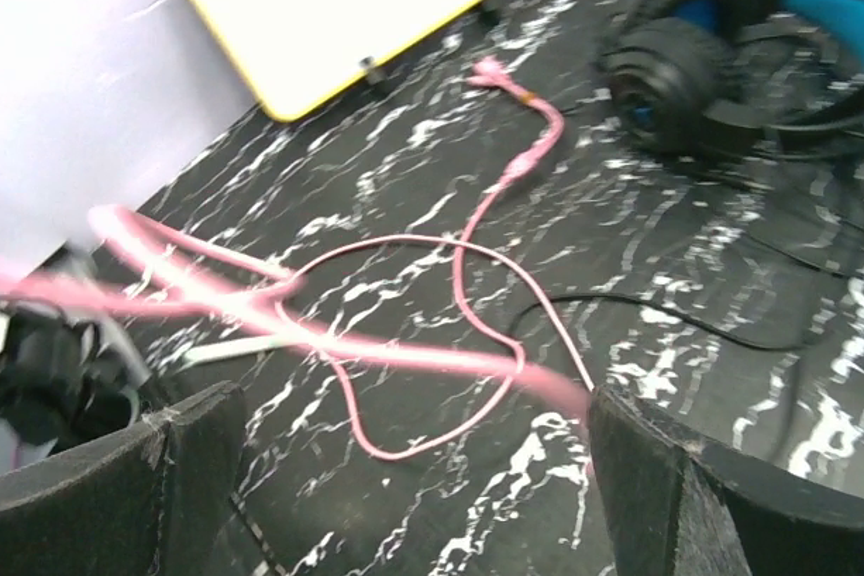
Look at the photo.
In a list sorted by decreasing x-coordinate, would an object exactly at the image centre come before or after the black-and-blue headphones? after
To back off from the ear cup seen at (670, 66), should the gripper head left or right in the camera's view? left
